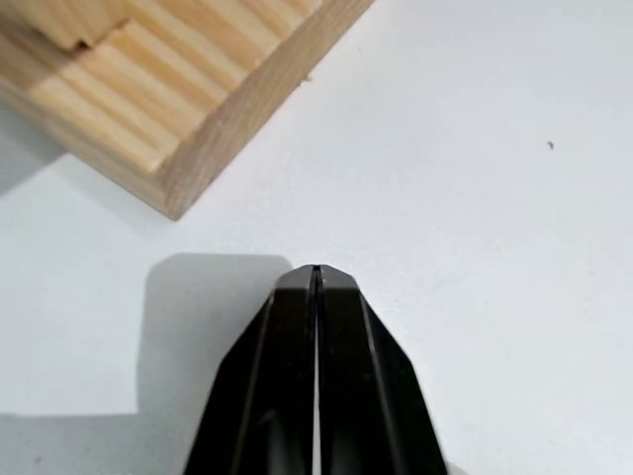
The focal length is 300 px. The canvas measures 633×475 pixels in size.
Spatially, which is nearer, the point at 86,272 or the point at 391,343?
the point at 391,343

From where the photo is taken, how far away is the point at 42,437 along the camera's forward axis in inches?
3.10

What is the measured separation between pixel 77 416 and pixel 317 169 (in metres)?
0.11

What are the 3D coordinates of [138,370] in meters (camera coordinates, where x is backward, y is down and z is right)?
(-0.087, 0.033, -0.051)

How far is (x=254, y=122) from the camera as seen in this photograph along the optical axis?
105mm

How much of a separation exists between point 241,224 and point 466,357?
0.292ft

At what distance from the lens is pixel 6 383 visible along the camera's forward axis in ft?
0.27

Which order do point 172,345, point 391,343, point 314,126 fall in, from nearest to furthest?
point 391,343 → point 172,345 → point 314,126

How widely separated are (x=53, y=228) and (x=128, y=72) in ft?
0.17

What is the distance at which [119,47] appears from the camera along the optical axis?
0.270 ft

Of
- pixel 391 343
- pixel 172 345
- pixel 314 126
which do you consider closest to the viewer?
pixel 391 343

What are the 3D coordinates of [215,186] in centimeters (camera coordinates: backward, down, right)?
(-10.6, -2.4, -3.5)

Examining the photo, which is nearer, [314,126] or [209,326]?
[209,326]

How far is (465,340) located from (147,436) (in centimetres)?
10.2

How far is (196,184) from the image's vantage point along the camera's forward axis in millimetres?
96

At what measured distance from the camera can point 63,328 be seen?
8.8 centimetres

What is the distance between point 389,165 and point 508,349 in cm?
7.9

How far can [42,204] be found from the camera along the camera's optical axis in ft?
0.31

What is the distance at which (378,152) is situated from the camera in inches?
4.68

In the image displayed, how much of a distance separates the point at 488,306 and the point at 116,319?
0.12 m

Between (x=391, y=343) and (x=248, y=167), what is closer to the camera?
(x=391, y=343)

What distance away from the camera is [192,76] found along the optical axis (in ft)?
0.27

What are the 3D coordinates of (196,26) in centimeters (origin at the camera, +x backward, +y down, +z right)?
(-8.8, -6.7, -3.5)
